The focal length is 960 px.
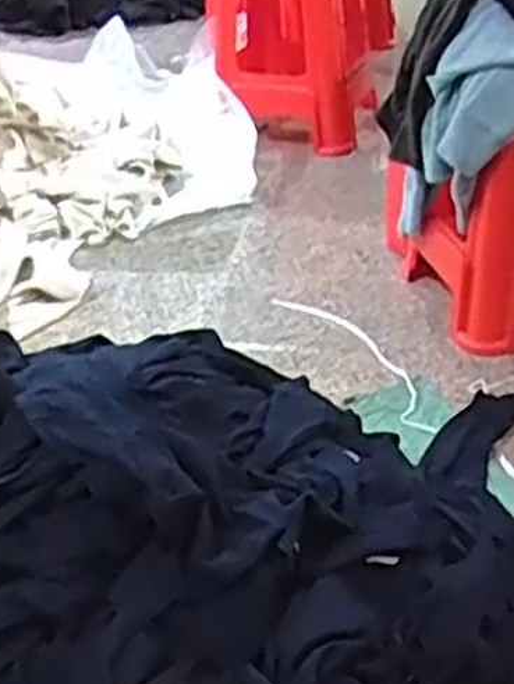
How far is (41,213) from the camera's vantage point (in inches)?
86.75

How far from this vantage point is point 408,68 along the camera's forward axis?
5.419ft

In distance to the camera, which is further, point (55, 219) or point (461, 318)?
point (55, 219)

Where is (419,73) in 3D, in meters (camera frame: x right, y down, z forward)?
(0.274, -0.446, 1.628)

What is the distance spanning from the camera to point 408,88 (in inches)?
65.45

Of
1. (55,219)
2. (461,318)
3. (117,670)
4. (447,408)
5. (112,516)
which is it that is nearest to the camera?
(117,670)

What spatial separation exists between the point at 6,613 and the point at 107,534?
0.14m

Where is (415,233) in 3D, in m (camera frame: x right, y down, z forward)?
(0.307, -0.208, 1.852)

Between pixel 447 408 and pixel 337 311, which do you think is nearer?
pixel 447 408

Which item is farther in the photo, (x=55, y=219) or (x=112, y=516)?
(x=55, y=219)

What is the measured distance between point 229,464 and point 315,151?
1.63 metres

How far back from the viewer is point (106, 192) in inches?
90.63

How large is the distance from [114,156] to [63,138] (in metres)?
0.13

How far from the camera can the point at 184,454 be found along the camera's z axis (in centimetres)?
106.6

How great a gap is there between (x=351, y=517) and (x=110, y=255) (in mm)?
1253

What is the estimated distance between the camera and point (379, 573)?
1.05 m

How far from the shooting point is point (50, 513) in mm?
1050

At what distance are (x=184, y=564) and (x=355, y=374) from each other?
0.75 metres

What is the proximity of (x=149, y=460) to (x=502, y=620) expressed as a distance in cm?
45.3

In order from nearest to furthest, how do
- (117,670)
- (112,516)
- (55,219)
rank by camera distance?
(117,670) < (112,516) < (55,219)

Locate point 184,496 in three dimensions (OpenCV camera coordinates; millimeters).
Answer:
(-77, 167, 1029)

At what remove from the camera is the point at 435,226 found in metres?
1.78

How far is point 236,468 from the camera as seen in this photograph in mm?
1115
